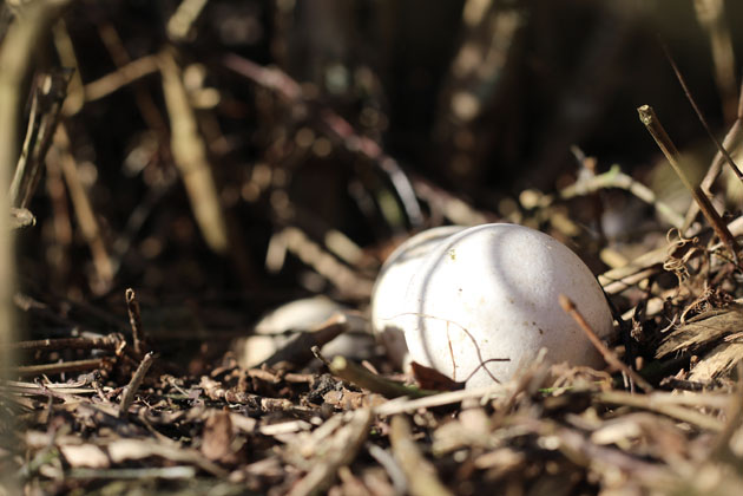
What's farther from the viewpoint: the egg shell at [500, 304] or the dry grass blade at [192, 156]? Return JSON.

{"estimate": "dry grass blade"}

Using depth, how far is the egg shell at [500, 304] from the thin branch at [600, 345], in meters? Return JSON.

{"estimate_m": 0.031}

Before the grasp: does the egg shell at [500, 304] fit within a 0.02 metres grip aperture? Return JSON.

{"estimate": false}

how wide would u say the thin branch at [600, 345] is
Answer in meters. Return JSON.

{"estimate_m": 0.002}

